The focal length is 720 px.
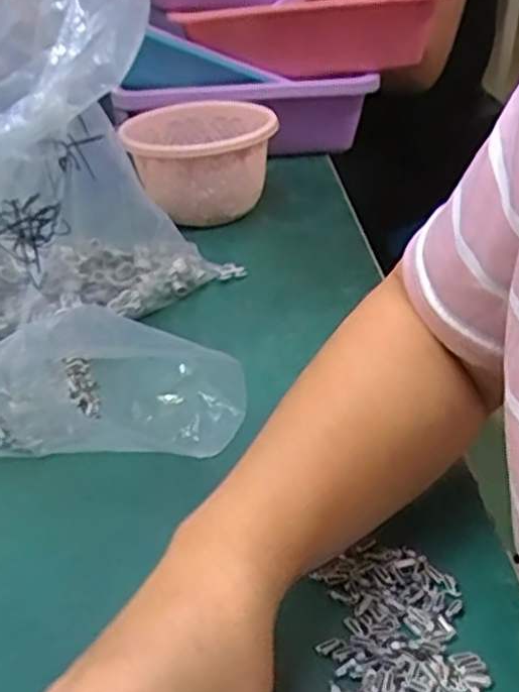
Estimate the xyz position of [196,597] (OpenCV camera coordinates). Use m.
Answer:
(-0.022, 0.086, 0.241)

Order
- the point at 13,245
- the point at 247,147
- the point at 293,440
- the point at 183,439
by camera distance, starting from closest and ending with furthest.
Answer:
the point at 293,440, the point at 183,439, the point at 13,245, the point at 247,147

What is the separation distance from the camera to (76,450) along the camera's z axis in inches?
17.06

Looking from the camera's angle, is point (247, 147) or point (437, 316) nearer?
point (437, 316)

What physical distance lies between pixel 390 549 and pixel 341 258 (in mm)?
318

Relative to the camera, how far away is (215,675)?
0.736 feet

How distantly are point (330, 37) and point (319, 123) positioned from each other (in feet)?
0.278

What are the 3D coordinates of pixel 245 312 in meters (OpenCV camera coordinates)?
(-0.011, -0.026, 0.569)

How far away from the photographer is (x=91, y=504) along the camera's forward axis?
0.397 metres

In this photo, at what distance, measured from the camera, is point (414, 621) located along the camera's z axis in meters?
0.318

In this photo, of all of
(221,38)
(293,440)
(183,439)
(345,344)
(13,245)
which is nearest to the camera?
(293,440)

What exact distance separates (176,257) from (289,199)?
200mm

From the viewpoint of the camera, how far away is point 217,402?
40.9 centimetres

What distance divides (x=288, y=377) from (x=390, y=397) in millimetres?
168

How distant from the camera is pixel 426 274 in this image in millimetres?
330

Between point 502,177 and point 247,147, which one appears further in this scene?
point 247,147

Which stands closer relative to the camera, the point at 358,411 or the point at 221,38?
the point at 358,411

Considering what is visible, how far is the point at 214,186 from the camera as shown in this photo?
25.89 inches

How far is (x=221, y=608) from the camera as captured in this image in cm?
23.9

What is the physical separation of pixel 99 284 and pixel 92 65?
7.41 inches

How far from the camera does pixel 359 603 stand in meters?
0.327

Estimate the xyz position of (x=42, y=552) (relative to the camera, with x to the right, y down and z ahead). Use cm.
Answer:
(-11.5, 10.9, 37.8)

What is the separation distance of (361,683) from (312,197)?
21.38 inches
